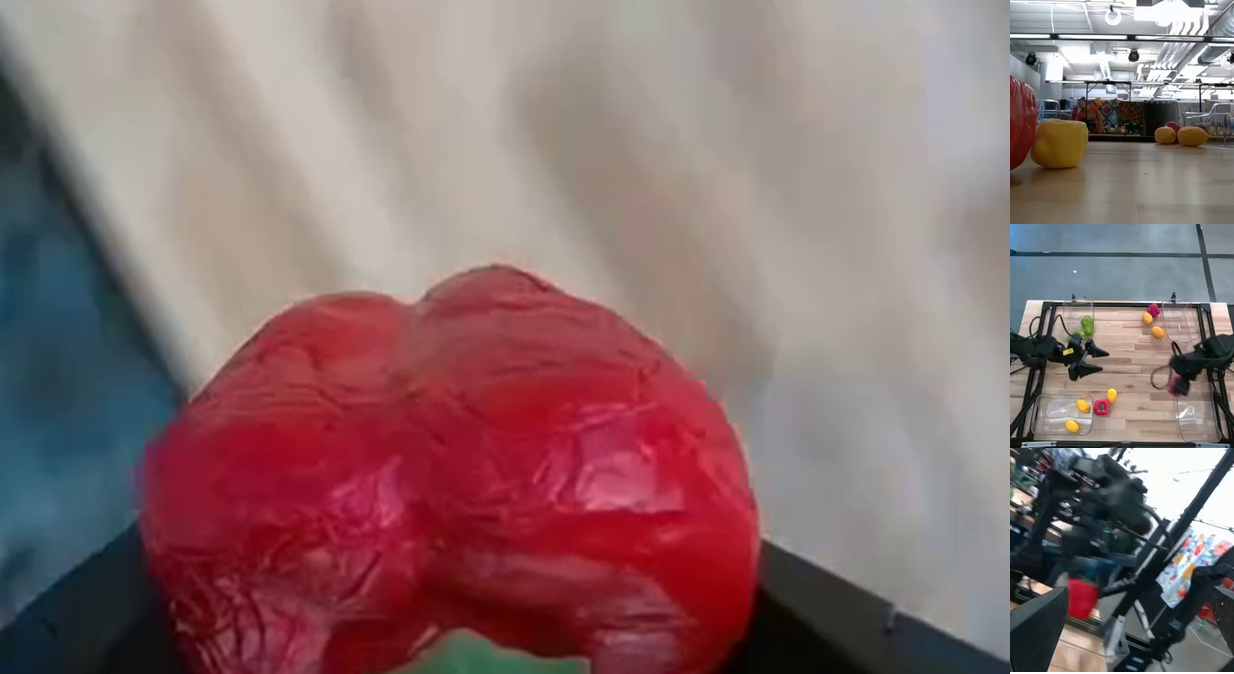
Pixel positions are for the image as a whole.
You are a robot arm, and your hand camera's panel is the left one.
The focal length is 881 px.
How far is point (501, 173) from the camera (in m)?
0.32
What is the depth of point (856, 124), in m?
0.27
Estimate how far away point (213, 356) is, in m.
0.40
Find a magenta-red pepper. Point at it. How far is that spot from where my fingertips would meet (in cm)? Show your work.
Where the fingertips would meet: at (461, 545), depth ≈ 10.9 cm
Magenta-red pepper: at (459, 541), depth ≈ 7.4 cm
Ahead = object depth - fingertip depth = 7.4 - 10.9 = -3.5 cm
Right of the fingertips ≈ -0.4 cm
Down from the fingertips ≈ -0.6 cm
Total distance = √(ahead² + right² + down²) = √((-3.5)² + (-0.4)² + (-0.6)²) = 3.6 cm
